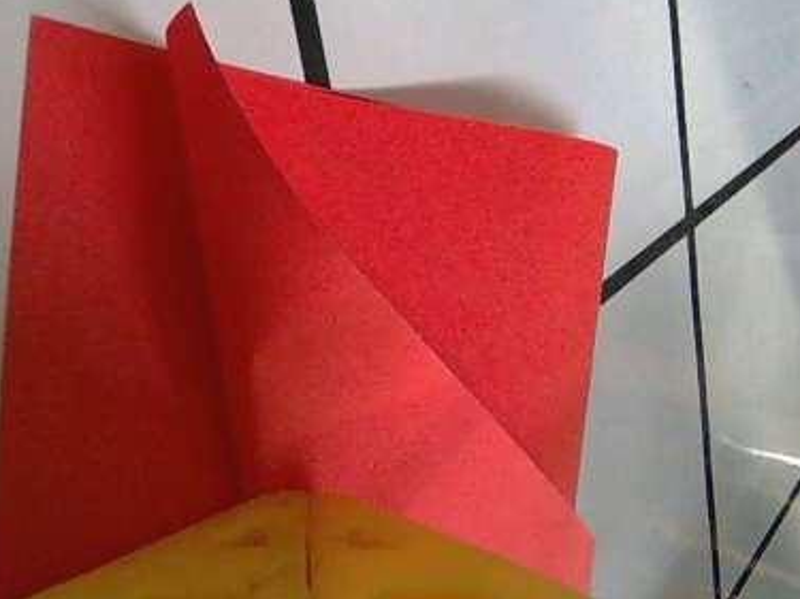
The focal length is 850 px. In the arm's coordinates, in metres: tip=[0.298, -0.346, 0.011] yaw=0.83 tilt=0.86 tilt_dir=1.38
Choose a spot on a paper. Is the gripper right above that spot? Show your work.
Paper: pixel (280, 284)
Going straight down, the gripper lands at: (272, 528)
Error right in the picture ≈ -0.003 m
Error up in the picture ≈ 0.028 m
Picture right, in the arm's axes = (cos(yaw), sin(yaw)) = (cos(0.83), sin(0.83)) = (0.675, 0.738)
Picture up, in the arm's axes = (-sin(yaw), cos(yaw)) = (-0.738, 0.675)
Move = error right · picture right + error up · picture up = -0.003 · (0.675, 0.738) + 0.028 · (-0.738, 0.675) = (-0.023, 0.017) m
New position = tip + move = (0.298, -0.346) + (-0.023, 0.017) = (0.275, -0.329) m
Length of the move = √((-0.023)² + 0.017²) = 0.029 m
Lined up (within 0.02 m)? 0.029 ≥ 0.02, so no
